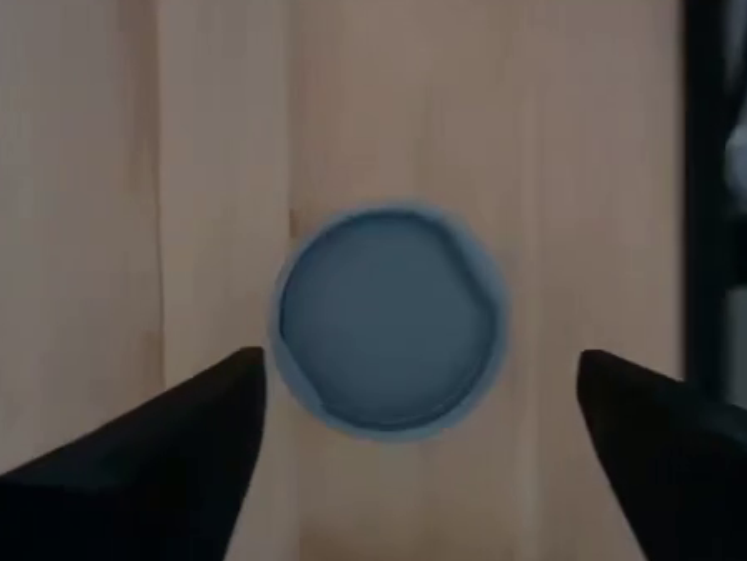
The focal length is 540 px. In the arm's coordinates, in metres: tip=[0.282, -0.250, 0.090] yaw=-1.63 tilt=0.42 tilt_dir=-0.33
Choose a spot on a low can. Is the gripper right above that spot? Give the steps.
Low can: pixel (388, 318)
Going straight down, the gripper lands at: (398, 357)
Offset right in the image ~ -0.003 m
Offset up in the image ~ 0.011 m
Image right, in the arm's axes = (cos(yaw), sin(yaw)) = (cos(-1.63), sin(-1.63)) = (-0.059, -0.998)
Image up, in the arm's axes = (-sin(yaw), cos(yaw)) = (0.998, -0.059)
Move = offset right * image right + offset up * image up = -0.003 * (-0.059, -0.998) + 0.011 * (0.998, -0.059) = (0.011, 0.002) m
New position = tip + move = (0.282, -0.250) + (0.011, 0.002) = (0.293, -0.248) m
Length of the move = sqrt(0.011**2 + 0.002**2) = 0.011 m
Lined up (within 0.02 m)? 0.011 < 0.02, so yes
